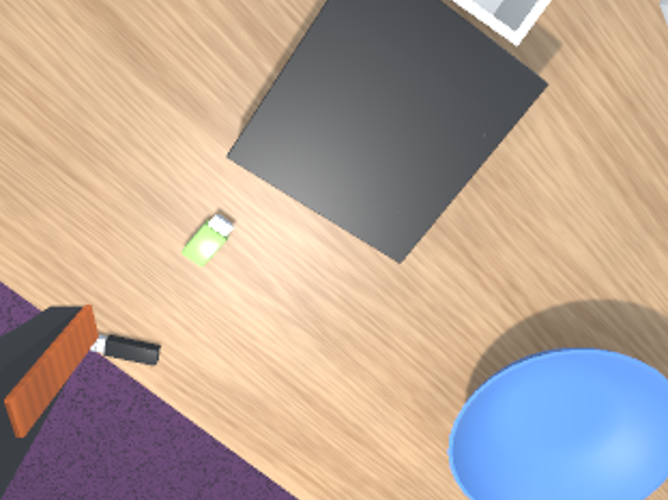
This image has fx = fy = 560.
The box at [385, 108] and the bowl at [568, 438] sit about 32.2 cm from each other.
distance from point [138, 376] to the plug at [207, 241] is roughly 14.0 cm
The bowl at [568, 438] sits 46.1 cm from the camera.
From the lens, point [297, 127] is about 32.3 cm away.
